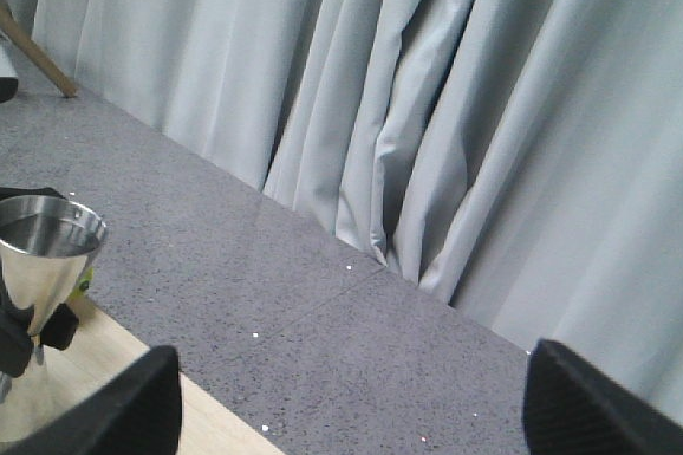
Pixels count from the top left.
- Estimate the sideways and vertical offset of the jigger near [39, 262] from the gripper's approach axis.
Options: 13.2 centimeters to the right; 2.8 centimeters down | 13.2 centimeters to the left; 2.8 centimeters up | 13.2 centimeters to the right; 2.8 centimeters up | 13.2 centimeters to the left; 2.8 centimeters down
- 13.2 centimeters to the left; 2.8 centimeters down
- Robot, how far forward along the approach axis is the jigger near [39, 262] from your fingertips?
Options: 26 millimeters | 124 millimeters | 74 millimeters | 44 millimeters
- 124 millimeters
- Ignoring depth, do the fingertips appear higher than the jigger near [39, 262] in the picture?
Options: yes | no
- no
